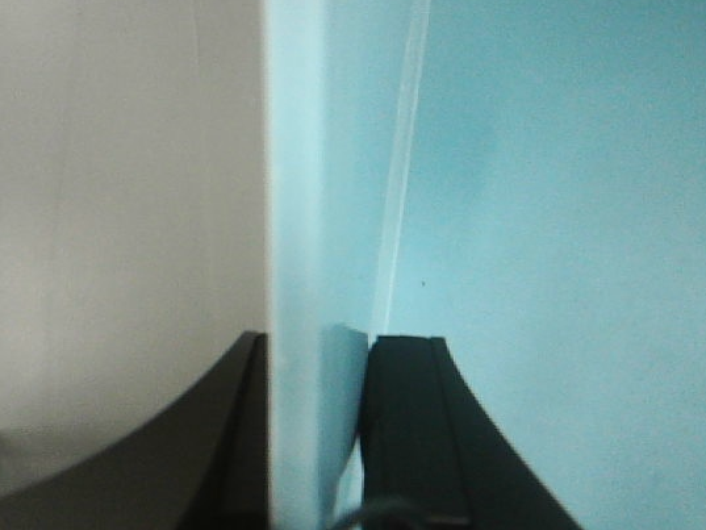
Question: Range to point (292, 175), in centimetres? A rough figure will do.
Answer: Roughly 19 cm.

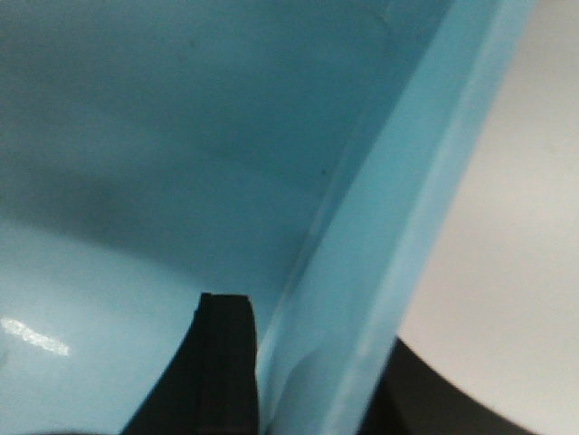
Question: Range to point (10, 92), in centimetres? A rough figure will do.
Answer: Roughly 16 cm.

